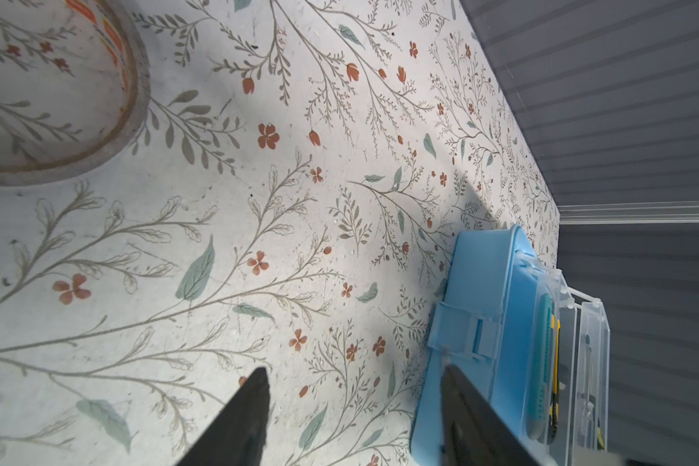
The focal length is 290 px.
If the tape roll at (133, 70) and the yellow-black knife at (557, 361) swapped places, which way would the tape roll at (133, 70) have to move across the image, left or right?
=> right
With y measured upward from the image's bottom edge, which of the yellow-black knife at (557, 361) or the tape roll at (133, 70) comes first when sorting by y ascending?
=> the yellow-black knife
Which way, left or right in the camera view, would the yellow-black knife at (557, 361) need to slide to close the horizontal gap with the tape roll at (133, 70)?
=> left
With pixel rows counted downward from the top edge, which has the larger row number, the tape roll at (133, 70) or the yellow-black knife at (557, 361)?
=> the yellow-black knife
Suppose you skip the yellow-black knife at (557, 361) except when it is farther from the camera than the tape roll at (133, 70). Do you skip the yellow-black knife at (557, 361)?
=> no
